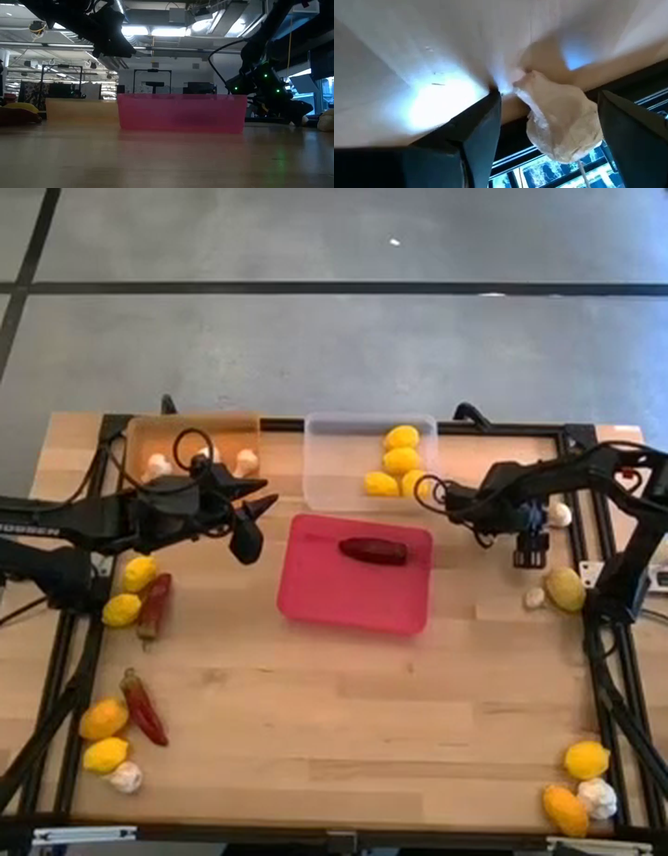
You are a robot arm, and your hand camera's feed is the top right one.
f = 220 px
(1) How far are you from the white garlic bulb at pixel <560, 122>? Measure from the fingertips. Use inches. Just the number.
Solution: 0.5
